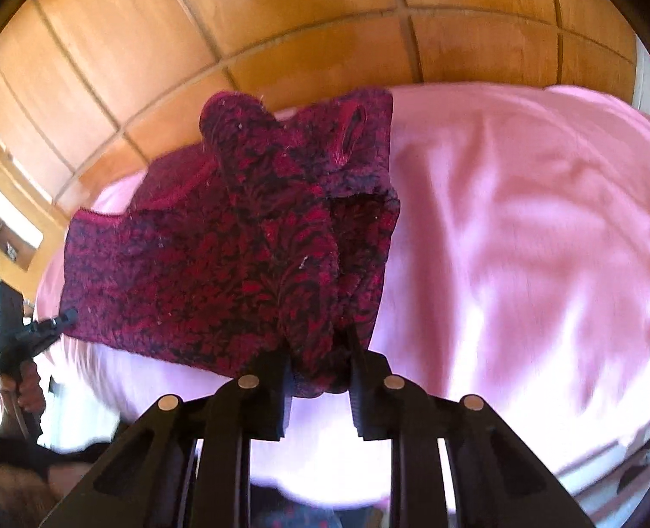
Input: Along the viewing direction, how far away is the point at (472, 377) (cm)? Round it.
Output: roughly 14 cm
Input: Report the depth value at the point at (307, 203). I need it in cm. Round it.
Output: roughly 12 cm
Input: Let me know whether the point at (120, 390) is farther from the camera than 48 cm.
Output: no
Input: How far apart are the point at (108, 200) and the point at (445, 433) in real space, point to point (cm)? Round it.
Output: roughly 88 cm
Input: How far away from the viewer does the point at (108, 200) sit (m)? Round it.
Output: roughly 0.57 m
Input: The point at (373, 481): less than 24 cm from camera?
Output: yes
